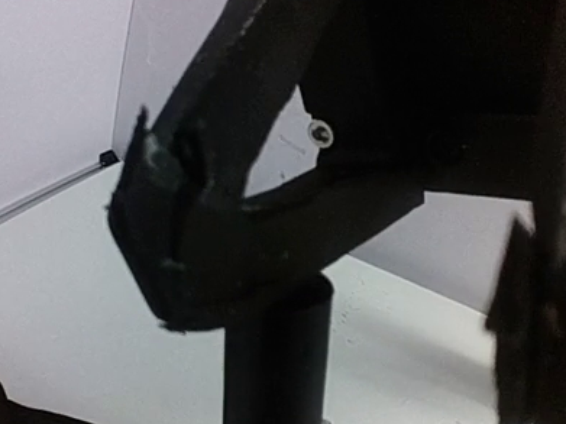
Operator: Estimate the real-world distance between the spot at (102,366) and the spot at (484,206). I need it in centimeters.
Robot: 49.9cm.
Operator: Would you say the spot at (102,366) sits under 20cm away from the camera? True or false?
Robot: False.
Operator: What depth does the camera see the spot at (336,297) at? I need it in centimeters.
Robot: 58.9cm.
